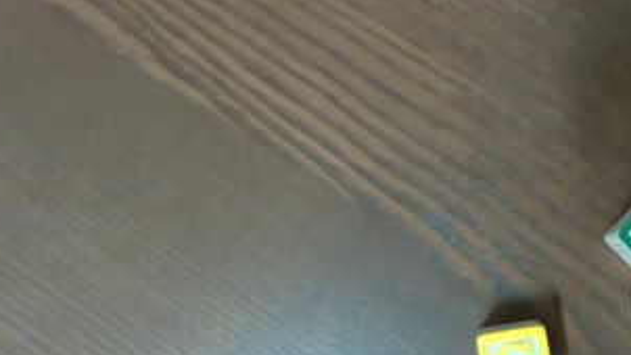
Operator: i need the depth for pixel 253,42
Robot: In this image, the depth of pixel 253,42 is roughly 35.4 cm.
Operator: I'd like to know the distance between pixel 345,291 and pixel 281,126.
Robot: The real-world distance between pixel 345,291 and pixel 281,126 is approximately 8.7 cm.
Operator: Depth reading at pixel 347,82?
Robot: In this image, the depth of pixel 347,82 is roughly 34.1 cm.
